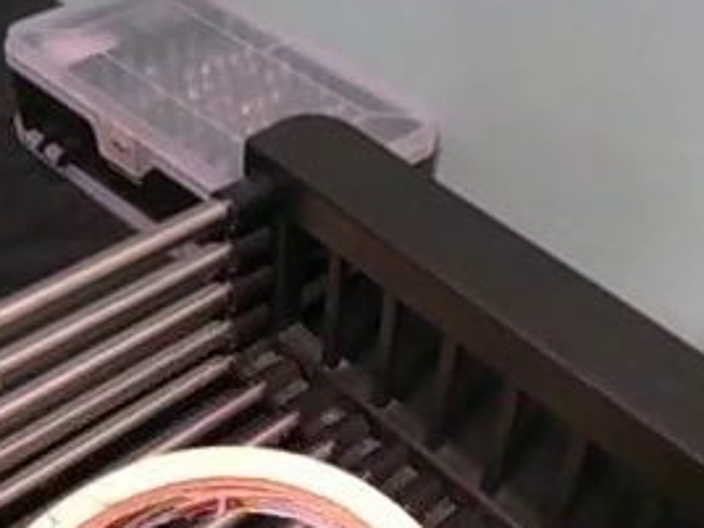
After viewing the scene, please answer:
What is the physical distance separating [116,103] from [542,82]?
0.158 metres

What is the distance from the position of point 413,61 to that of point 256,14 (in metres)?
0.089

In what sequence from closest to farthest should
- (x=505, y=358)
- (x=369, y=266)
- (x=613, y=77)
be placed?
(x=505, y=358), (x=369, y=266), (x=613, y=77)

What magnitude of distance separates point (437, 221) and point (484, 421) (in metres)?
0.059

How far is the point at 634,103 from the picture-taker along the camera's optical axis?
0.333 m

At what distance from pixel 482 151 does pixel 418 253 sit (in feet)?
0.418

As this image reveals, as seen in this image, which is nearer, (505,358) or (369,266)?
(505,358)

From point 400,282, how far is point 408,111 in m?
0.140

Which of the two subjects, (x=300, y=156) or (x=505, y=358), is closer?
(x=505, y=358)

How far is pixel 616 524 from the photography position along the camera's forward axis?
0.265m

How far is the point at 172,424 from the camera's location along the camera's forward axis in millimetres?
327

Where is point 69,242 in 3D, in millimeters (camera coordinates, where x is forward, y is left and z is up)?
(406, 107, 7)

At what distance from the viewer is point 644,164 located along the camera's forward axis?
0.339m

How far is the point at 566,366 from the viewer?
24.4cm

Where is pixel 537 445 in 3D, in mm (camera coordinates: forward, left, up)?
(278, -51, -50)

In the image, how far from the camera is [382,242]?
0.280m

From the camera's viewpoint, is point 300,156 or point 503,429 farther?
point 300,156

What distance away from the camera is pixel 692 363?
0.246 m

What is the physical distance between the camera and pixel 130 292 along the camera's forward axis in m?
0.297

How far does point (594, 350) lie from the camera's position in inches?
9.75

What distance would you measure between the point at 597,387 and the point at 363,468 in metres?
0.095

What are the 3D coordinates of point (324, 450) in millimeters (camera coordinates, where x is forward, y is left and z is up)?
(315, 8, -57)

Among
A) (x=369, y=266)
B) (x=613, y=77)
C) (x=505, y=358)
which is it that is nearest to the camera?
(x=505, y=358)
